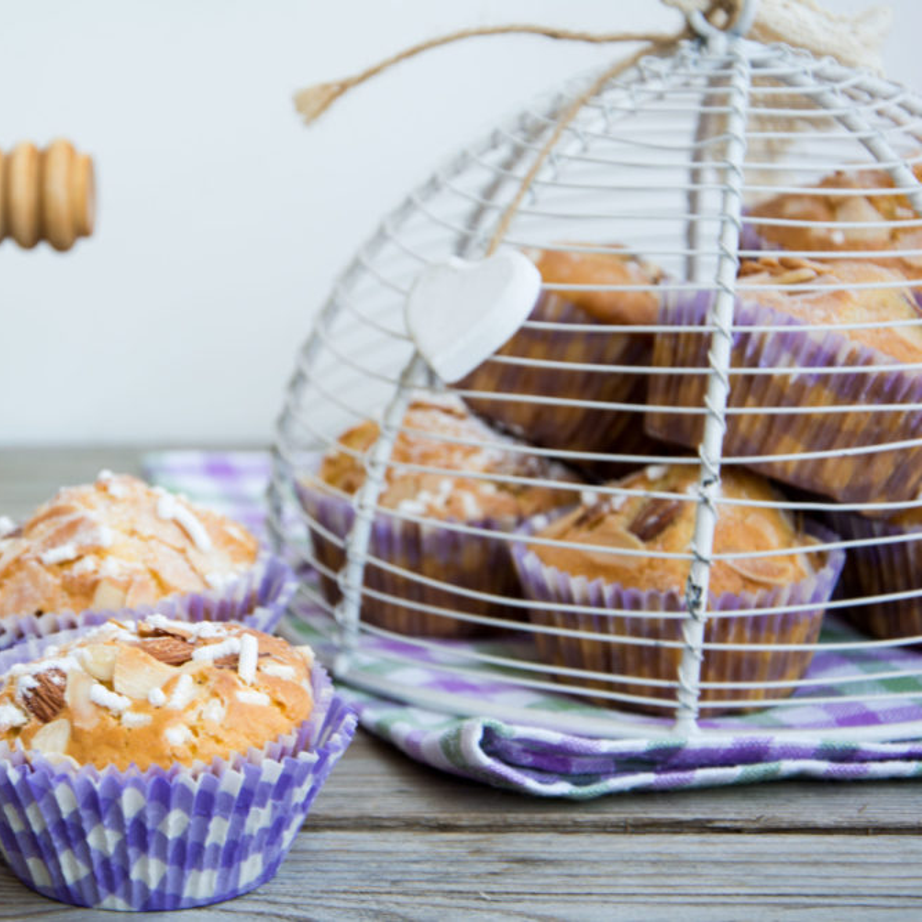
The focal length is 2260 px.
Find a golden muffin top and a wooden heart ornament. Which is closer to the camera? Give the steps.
Golden muffin top: at (152, 695), depth: about 38.3 cm
Wooden heart ornament: at (469, 310), depth: about 43.5 cm
Comparison: 38.3 < 43.5
Answer: golden muffin top
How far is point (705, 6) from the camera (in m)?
0.45
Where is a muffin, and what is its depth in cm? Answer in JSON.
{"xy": [145, 756], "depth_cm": 37.7}
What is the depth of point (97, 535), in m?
0.45
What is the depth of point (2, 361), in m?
0.69
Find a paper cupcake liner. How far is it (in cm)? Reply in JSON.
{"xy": [140, 806], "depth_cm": 37.3}
